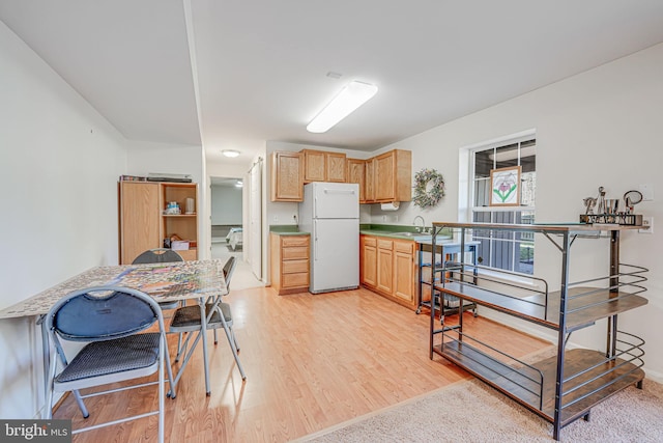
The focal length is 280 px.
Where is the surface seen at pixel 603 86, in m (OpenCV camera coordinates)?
(2.23, -1.10, 2.26)

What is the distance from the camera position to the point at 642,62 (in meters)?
2.06

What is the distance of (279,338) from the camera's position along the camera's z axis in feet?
9.01

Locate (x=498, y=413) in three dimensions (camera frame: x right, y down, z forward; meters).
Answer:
(1.03, 1.18, 1.70)

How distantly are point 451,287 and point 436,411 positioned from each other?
879mm

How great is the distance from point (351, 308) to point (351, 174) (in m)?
2.39

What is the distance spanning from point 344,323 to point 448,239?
1.72 meters

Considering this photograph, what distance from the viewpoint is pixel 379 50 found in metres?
2.06

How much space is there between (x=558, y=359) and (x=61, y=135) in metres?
3.54

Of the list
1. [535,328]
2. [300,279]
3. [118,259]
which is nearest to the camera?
[535,328]

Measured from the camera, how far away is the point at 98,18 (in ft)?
4.56

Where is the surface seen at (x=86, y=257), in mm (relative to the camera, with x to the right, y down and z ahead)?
(-2138, 316, 2406)

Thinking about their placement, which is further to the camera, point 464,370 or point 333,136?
point 333,136

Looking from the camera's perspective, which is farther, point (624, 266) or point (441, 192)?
point (441, 192)

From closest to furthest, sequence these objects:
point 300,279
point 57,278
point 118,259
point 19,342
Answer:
point 19,342 < point 57,278 < point 118,259 < point 300,279

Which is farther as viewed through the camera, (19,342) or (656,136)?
(656,136)

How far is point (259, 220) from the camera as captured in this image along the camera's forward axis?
207 inches

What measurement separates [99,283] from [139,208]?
174 cm

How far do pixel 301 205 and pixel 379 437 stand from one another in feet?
11.8

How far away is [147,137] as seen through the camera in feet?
11.8

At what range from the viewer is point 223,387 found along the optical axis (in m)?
1.97

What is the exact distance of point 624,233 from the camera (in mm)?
2152

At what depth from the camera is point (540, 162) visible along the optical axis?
2693mm
